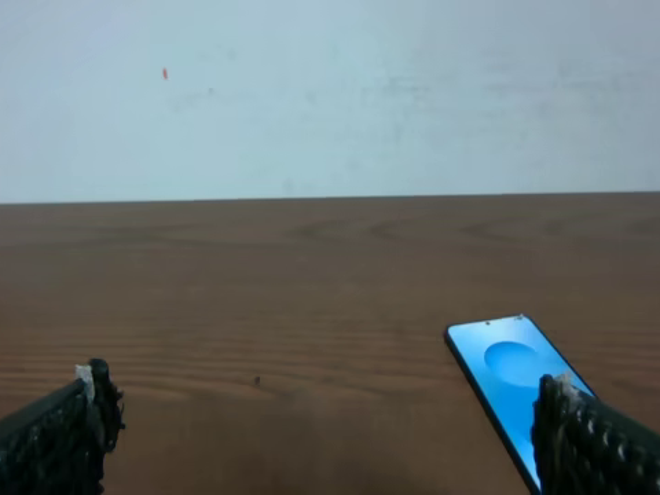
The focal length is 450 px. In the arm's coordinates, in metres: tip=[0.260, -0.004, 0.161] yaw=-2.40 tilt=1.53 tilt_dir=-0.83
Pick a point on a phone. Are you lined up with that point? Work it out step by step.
Phone: at (512, 371)
Spot straight below the gripper: below the picture
Offset right in the picture ≈ 0.128 m
Offset up in the picture ≈ 0.171 m
Picture right, in the arm's axes = (cos(yaw), sin(yaw)) = (cos(-2.40), sin(-2.40)) = (-0.737, -0.675)
Picture up, in the arm's axes = (-sin(yaw), cos(yaw)) = (0.675, -0.737)
Move = offset right × picture right + offset up × picture up = 0.128 × (-0.737, -0.675) + 0.171 × (0.675, -0.737) = (0.021, -0.212) m
Goal = tip + move = (0.260, -0.004) + (0.021, -0.212) = (0.281, -0.216) m
Length of the move = √(0.021² + (-0.212)²) = 0.213 m
Lined up (within 0.02 m)? 0.213 ≥ 0.02, so no
